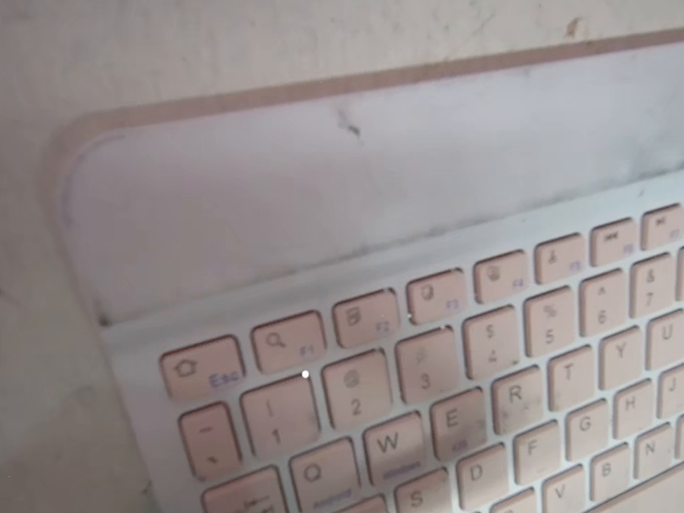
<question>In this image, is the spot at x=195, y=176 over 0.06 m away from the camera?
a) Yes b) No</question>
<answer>a)</answer>
